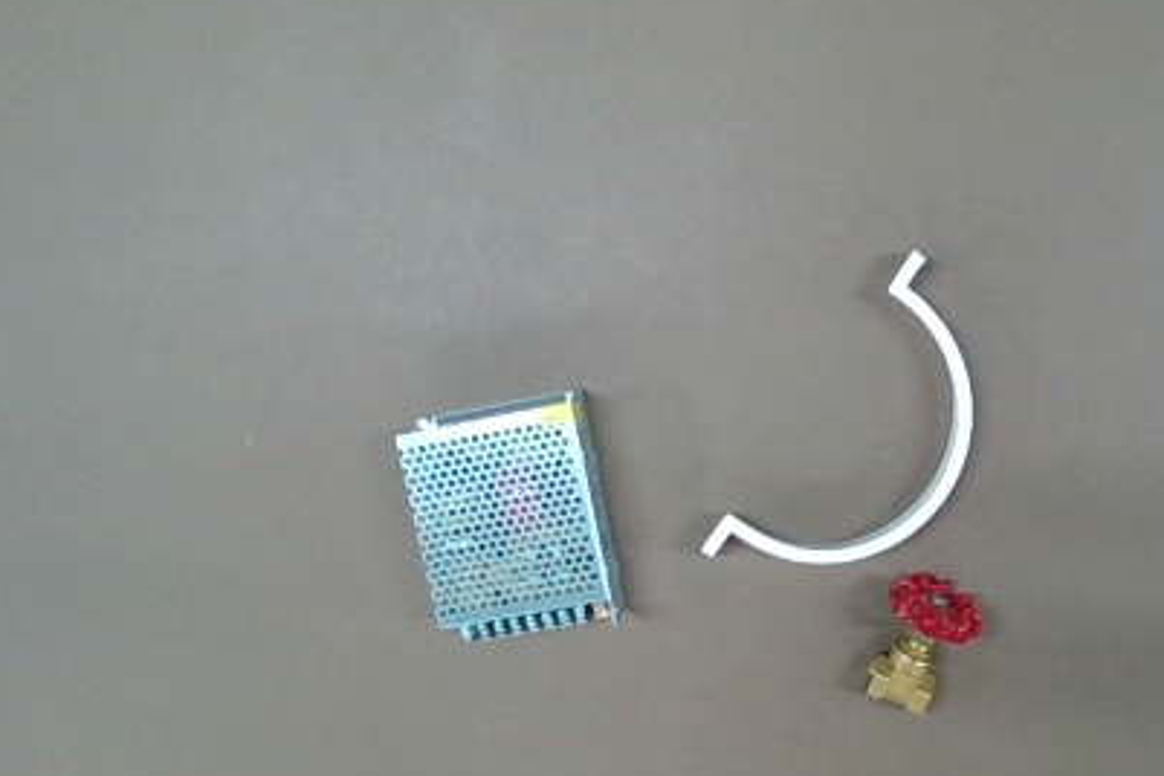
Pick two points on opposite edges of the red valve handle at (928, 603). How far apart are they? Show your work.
True size ≈ 5.2 cm
Endpoints: (892, 585), (980, 629)
Apparent size = √((980 - 892)² + (629 - 585)²) = 98 px
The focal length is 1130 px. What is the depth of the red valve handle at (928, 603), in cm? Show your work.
Distance from the camera = focal length · true size / apparent size = 1130 · 5.2 / 98 = 60.0 cm
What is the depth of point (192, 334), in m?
0.64
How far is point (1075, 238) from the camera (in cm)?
60.5
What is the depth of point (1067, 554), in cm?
62.4
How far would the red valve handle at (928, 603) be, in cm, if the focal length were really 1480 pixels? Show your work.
Distance from the camera = focal length · true size / apparent size = 1480 · 5.2 / 98 = 78.5 cm
